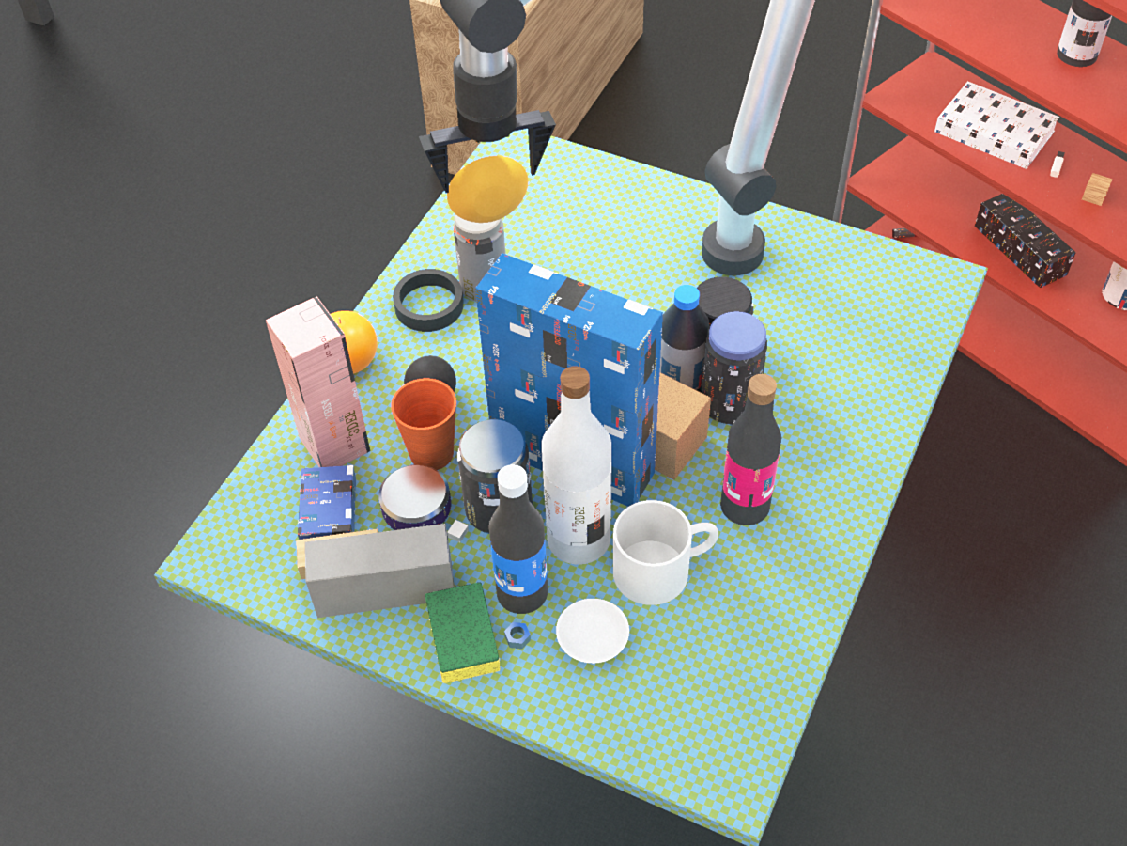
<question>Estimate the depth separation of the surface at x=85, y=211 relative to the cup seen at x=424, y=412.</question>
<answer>150cm.</answer>
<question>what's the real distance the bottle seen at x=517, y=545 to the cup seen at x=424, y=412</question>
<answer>30cm.</answer>
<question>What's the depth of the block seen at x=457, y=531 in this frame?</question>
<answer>166cm.</answer>
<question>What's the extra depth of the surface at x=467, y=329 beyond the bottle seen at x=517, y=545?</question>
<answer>38cm.</answer>
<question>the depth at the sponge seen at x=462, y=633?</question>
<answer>155cm.</answer>
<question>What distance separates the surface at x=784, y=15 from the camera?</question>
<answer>163cm.</answer>
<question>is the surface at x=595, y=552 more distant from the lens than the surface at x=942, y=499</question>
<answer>No.</answer>
